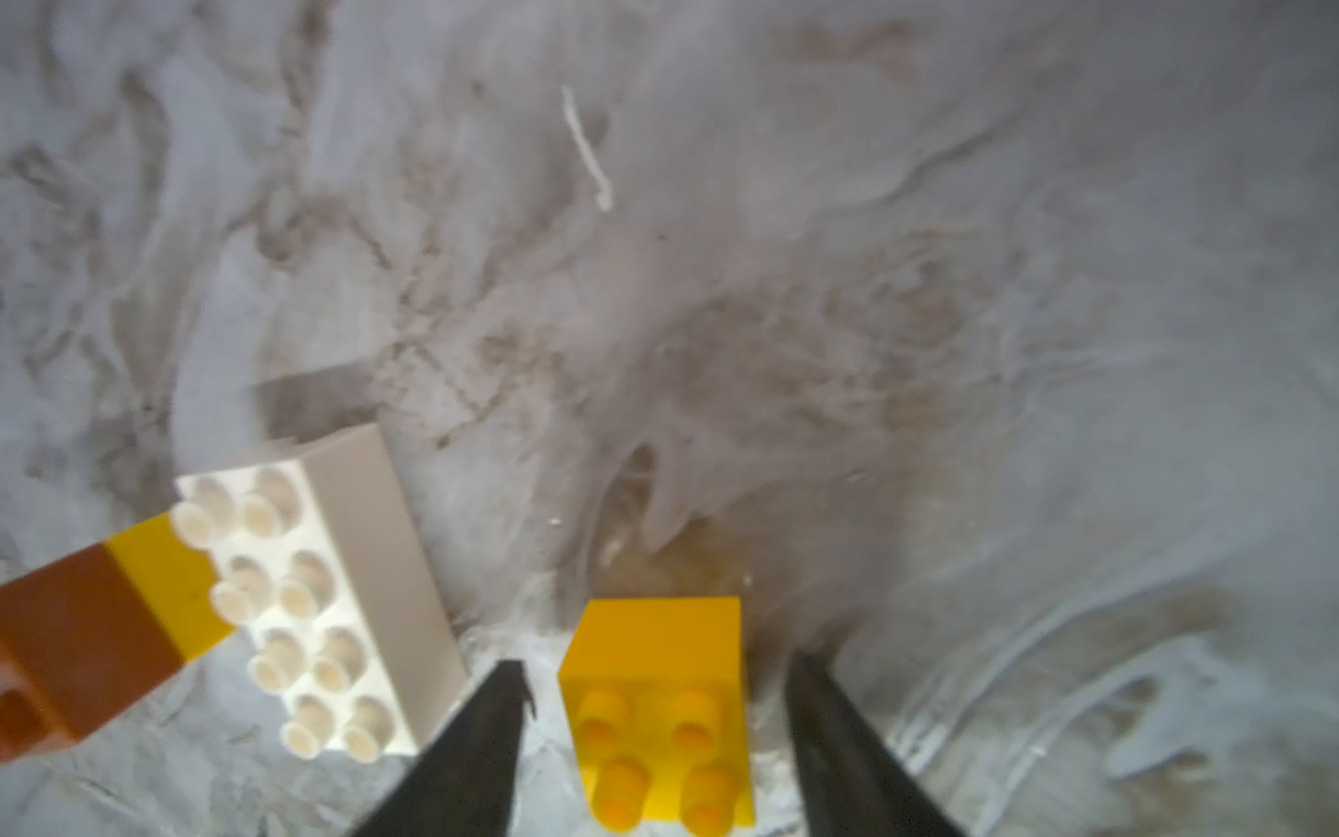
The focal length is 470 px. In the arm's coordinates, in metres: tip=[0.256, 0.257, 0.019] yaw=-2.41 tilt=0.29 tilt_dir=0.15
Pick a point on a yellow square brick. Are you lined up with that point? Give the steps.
Yellow square brick: pixel (656, 733)
Spot straight below the gripper: (662, 683)
Offset right in the image ≈ 0.001 m
Offset up in the image ≈ 0.001 m
Image right, in the arm's axes = (cos(yaw), sin(yaw)) = (cos(-2.41), sin(-2.41)) = (-0.744, -0.668)
Image up, in the arm's axes = (-sin(yaw), cos(yaw)) = (0.668, -0.744)
Move = offset right · image right + offset up · image up = 0.001 · (-0.744, -0.668) + 0.001 · (0.668, -0.744) = (0.000, -0.001) m
Target = tip + move = (0.256, 0.257) + (0.000, -0.001) = (0.256, 0.256) m
Distance to move = √(0.000² + (-0.001)²) = 0.001 m
Lined up (within 0.02 m)? 0.001 < 0.02, so yes
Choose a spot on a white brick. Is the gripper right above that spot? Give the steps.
White brick: pixel (325, 616)
Spot straight below the gripper: (662, 683)
Offset right in the image ≈ -0.065 m
Offset up in the image ≈ 0.013 m
Image right, in the arm's axes = (cos(yaw), sin(yaw)) = (cos(-2.41), sin(-2.41)) = (-0.744, -0.668)
Image up, in the arm's axes = (-sin(yaw), cos(yaw)) = (0.668, -0.744)
Move = offset right · image right + offset up · image up = -0.065 · (-0.744, -0.668) + 0.013 · (0.668, -0.744) = (0.057, 0.034) m
Target = tip + move = (0.256, 0.257) + (0.057, 0.034) = (0.313, 0.291) m
Distance to move = √(0.057² + 0.034²) = 0.066 m
Lined up (within 0.02 m)? 0.066 ≥ 0.02, so no
